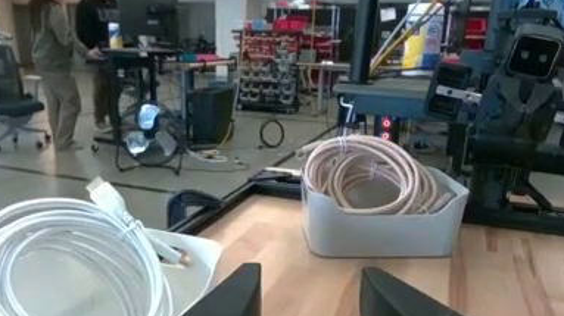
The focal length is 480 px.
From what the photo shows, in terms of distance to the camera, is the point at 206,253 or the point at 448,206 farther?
the point at 448,206

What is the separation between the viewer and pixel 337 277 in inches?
20.35

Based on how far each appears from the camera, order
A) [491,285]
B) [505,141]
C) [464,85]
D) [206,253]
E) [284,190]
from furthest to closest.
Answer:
[284,190] > [505,141] > [464,85] > [491,285] > [206,253]

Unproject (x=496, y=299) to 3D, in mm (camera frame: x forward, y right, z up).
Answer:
(478, 218, -144)

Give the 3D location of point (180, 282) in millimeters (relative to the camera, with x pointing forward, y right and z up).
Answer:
(398, -87, -107)

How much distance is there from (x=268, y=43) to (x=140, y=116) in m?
1.804

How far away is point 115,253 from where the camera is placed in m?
0.394

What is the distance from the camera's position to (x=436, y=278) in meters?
0.517

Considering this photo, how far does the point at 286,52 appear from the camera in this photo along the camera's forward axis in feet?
17.900

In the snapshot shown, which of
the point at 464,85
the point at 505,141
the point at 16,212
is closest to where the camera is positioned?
the point at 16,212

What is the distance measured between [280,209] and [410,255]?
0.238 m

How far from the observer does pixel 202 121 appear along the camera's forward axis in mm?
4545

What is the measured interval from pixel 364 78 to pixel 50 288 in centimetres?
101.6

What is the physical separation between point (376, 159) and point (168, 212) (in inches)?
11.76

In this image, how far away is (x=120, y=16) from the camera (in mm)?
3901

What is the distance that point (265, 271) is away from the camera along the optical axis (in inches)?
20.74

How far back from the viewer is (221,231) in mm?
640

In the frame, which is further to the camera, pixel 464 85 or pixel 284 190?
pixel 284 190

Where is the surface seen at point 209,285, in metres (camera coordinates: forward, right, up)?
(0.377, -0.059, -0.104)

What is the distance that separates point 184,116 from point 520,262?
413.7cm

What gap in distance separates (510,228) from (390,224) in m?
0.244

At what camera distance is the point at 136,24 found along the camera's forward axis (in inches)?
158.25

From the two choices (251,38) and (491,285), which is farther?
(251,38)
